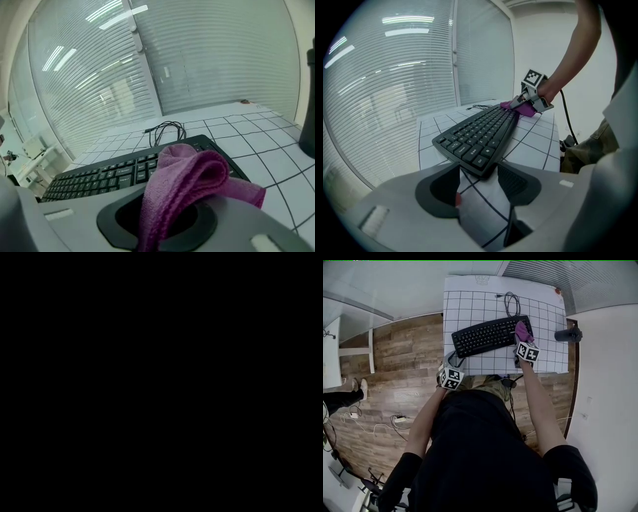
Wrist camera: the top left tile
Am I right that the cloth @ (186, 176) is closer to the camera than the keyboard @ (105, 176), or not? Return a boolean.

True

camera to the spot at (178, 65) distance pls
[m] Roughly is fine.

Roughly 0.41 m.

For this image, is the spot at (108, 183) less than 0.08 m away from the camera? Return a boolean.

False

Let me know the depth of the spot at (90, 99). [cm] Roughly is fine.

Roughly 53 cm.

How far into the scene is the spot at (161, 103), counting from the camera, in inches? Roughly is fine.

Roughly 20 in.

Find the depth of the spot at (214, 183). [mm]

Roughly 72 mm.

